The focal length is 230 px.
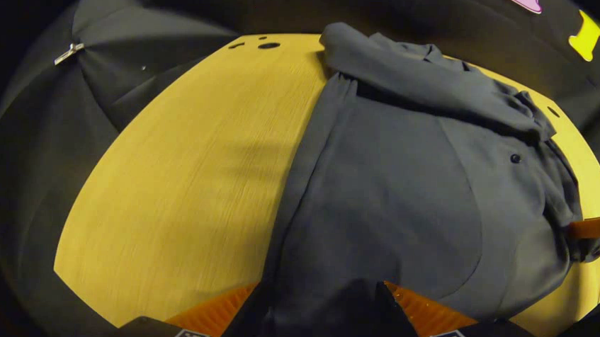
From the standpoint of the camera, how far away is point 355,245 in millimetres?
153

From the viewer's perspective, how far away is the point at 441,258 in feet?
0.45

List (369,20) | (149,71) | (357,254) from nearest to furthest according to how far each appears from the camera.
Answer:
(357,254)
(369,20)
(149,71)

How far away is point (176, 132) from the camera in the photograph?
260 millimetres

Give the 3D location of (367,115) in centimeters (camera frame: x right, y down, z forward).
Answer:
(8.0, -7.4, 26.1)

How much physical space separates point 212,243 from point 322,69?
33.6 centimetres

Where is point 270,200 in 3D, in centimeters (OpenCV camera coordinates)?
(-2.4, 3.0, 18.5)

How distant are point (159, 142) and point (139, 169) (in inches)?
1.91

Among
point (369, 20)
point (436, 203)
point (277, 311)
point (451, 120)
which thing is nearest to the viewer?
point (277, 311)

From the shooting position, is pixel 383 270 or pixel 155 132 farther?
pixel 155 132

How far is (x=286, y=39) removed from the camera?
1.679 ft

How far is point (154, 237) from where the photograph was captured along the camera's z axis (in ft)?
0.54

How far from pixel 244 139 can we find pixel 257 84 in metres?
0.14

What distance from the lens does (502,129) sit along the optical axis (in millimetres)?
217

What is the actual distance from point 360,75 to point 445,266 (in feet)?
0.87

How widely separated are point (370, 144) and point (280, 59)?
295 millimetres

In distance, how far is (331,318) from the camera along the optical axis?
11.7 centimetres

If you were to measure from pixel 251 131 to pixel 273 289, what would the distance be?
183mm

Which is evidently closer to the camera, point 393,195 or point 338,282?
point 338,282

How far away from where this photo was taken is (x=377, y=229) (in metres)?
0.16

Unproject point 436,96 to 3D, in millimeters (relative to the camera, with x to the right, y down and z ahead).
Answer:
(166, -107, 233)

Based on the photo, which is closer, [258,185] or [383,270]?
[383,270]

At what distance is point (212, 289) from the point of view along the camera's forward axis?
136mm
